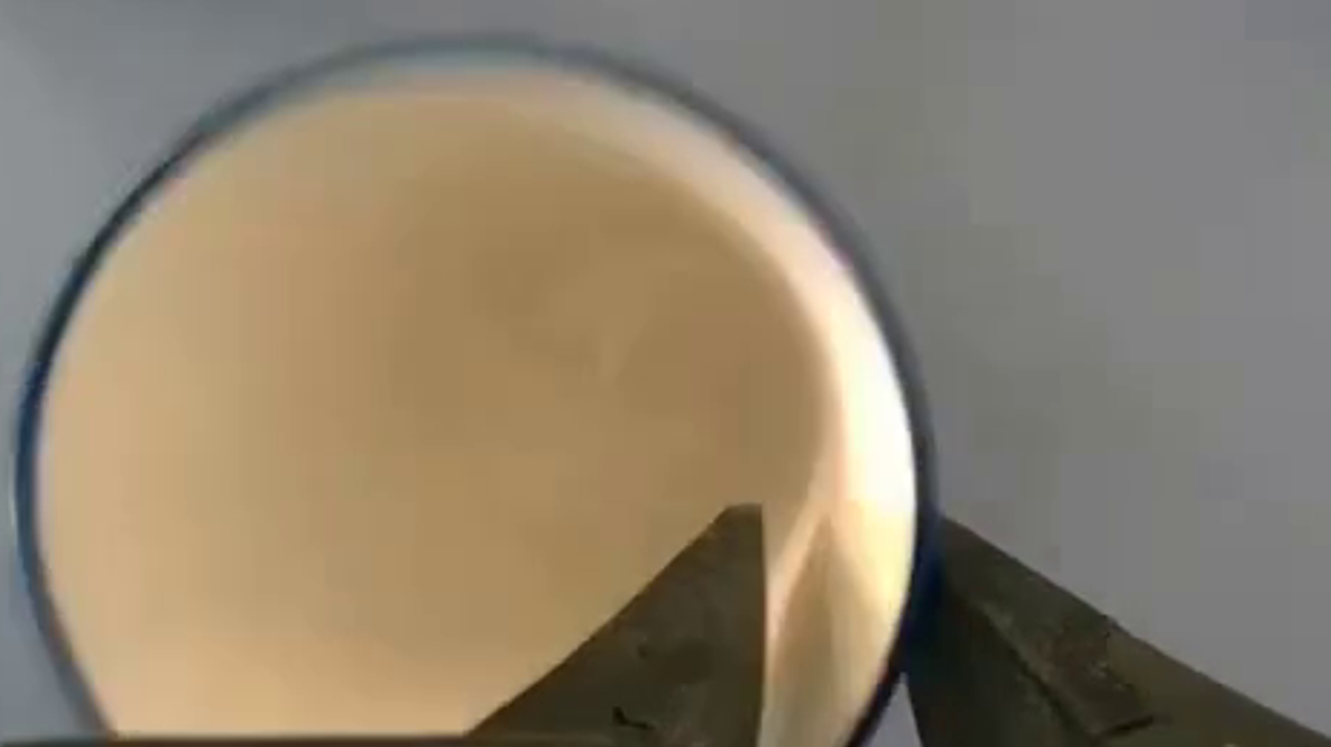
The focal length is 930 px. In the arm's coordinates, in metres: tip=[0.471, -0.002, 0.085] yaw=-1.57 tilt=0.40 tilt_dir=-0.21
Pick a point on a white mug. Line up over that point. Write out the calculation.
White mug: at (472, 326)
Spot straight below the gripper: (833, 543)
Offset right in the picture ≈ -0.046 m
Offset up in the picture ≈ 0.028 m
Picture right, in the arm's axes = (cos(yaw), sin(yaw)) = (cos(-1.57), sin(-1.57)) = (0.001, -1.000)
Picture up, in the arm's axes = (-sin(yaw), cos(yaw)) = (1.000, 0.001)
Move = offset right × picture right + offset up × picture up = -0.046 × (0.001, -1.000) + 0.028 × (1.000, 0.001) = (0.028, 0.046) m
Goal = tip + move = (0.471, -0.002) + (0.028, 0.046) = (0.499, 0.044) m
Length of the move = √(0.028² + 0.046²) = 0.054 m
Lined up before moving (within 0.02 m)? 0.054 ≥ 0.02, so no
